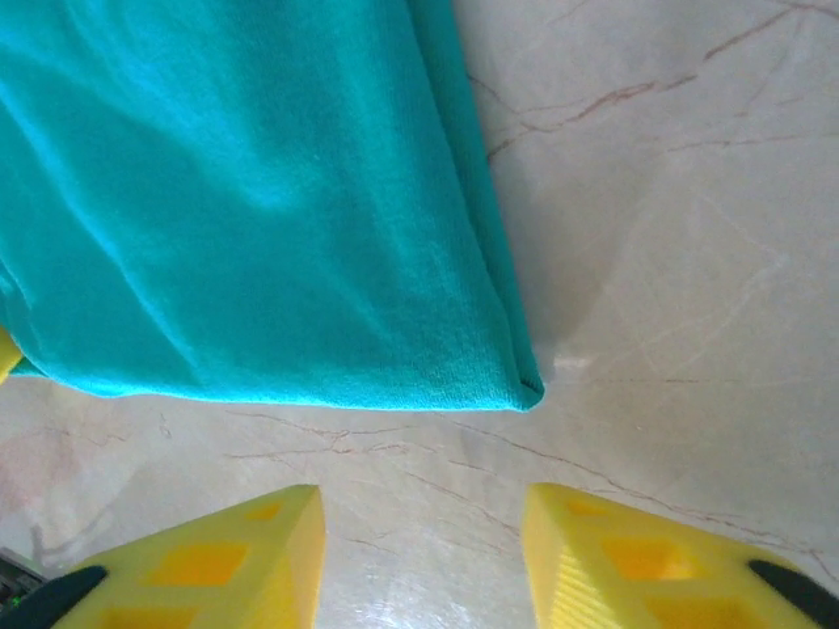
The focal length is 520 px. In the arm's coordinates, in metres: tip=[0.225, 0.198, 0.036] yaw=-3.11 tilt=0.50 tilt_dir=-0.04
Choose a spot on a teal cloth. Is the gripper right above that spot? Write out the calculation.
Teal cloth: pixel (249, 210)
Going straight down, the gripper lands at: (479, 430)
Error right in the image ≈ -0.052 m
Error up in the image ≈ 0.047 m
Image right, in the arm's axes = (cos(yaw), sin(yaw)) = (cos(-3.11), sin(-3.11)) = (-1.000, -0.032)
Image up, in the arm's axes = (-sin(yaw), cos(yaw)) = (0.032, -1.000)
Move = error right · image right + error up · image up = -0.052 · (-1.000, -0.032) + 0.047 · (0.032, -1.000) = (0.054, -0.045) m
Goal = tip + move = (0.225, 0.198) + (0.054, -0.045) = (0.279, 0.153) m
Length of the move = √(0.054² + (-0.045)²) = 0.070 m
Lined up (within 0.02 m)? 0.070 ≥ 0.02, so no
